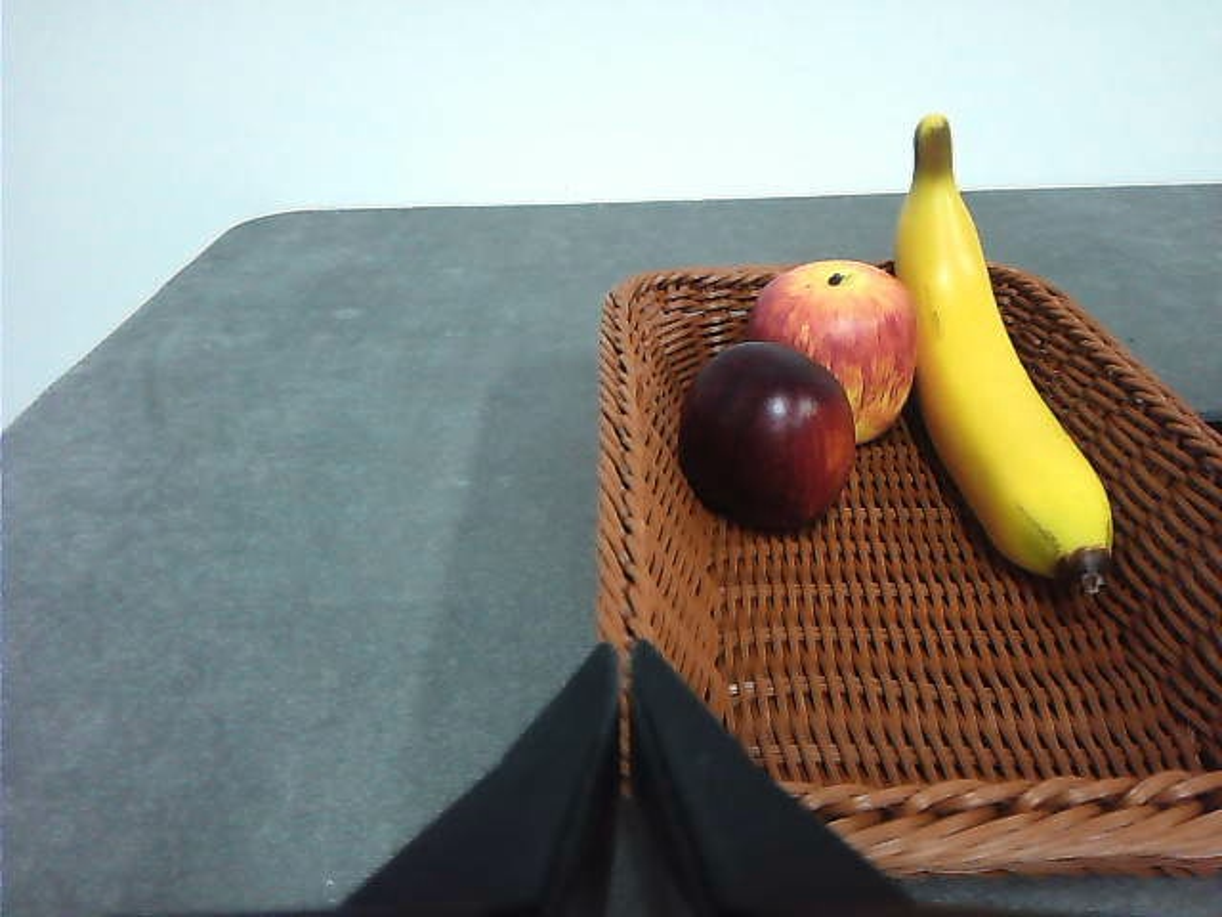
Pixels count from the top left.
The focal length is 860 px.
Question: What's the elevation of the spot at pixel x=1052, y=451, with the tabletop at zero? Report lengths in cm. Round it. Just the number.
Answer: 5

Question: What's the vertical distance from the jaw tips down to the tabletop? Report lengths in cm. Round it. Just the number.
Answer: 12

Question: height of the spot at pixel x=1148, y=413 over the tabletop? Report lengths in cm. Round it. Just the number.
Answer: 5

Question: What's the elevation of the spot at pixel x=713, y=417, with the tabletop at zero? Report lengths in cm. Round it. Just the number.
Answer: 5

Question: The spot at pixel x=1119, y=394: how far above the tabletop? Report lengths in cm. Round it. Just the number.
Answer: 5

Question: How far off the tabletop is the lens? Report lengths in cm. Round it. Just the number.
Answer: 21

